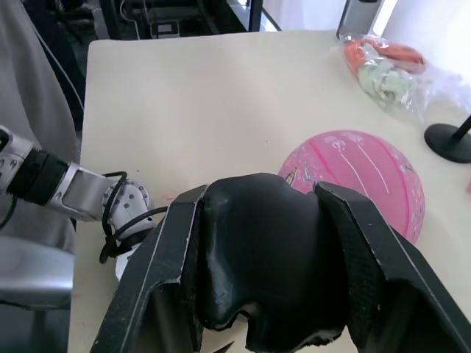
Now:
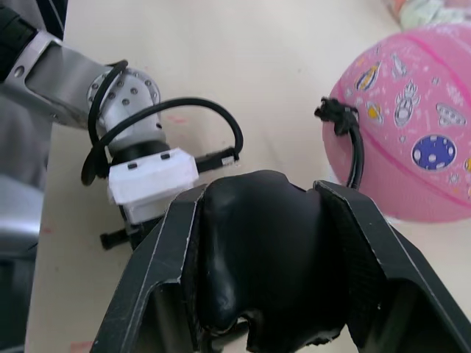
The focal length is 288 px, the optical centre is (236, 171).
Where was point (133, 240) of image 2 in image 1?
hidden
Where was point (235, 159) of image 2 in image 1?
hidden
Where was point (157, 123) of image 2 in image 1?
[150, 218]
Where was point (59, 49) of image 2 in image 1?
[81, 174]
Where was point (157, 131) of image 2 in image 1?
[148, 223]
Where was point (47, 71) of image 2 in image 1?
[74, 191]
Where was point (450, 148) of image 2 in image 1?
hidden
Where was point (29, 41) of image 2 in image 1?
[63, 174]
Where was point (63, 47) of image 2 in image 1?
[84, 172]
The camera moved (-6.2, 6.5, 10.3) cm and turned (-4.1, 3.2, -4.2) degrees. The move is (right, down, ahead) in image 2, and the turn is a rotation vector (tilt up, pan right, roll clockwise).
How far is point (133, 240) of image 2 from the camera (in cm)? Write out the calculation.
In image 1: hidden, so can't triangulate
Depth ≈ 19.1 cm
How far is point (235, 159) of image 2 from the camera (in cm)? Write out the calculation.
In image 1: hidden, so can't triangulate
Depth ≈ 20.6 cm
